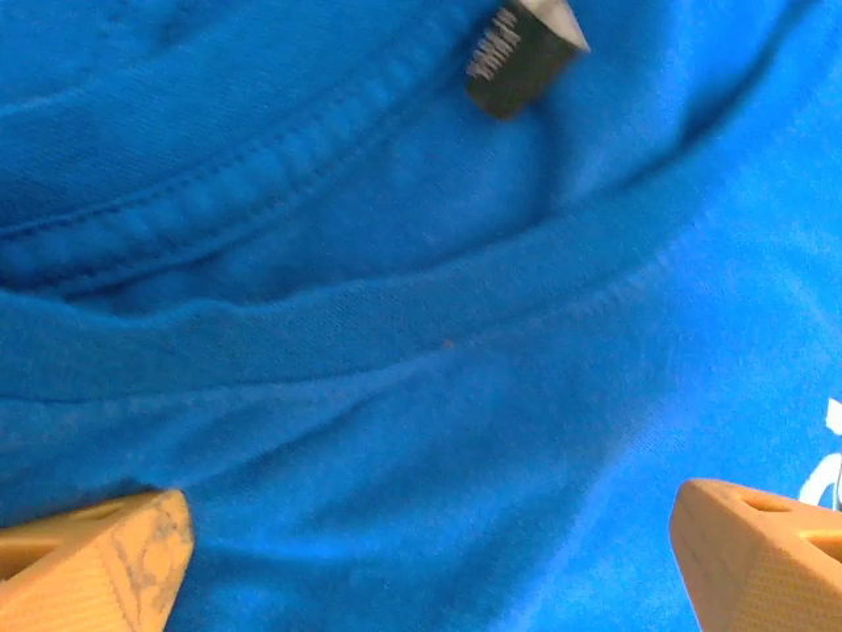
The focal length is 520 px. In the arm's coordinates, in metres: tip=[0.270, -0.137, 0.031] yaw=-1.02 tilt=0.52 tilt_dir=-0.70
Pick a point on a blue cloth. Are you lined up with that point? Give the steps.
Blue cloth: pixel (395, 394)
Going straight down, the gripper lands at: (425, 509)
Gap right in the image ~ -0.002 m
Gap up in the image ~ 0.021 m
Image right, in the arm's axes = (cos(yaw), sin(yaw)) = (cos(-1.02), sin(-1.02)) = (0.523, -0.852)
Image up, in the arm's axes = (-sin(yaw), cos(yaw)) = (0.852, 0.523)
Move = gap right * image right + gap up * image up = -0.002 * (0.523, -0.852) + 0.021 * (0.852, 0.523) = (0.017, 0.013) m
Target = tip + move = (0.270, -0.137) + (0.017, 0.013) = (0.287, -0.124) m
Length of the move = sqrt(0.017**2 + 0.013**2) = 0.021 m
Lined up (within 0.02 m)? 0.021 >= 0.02, so no
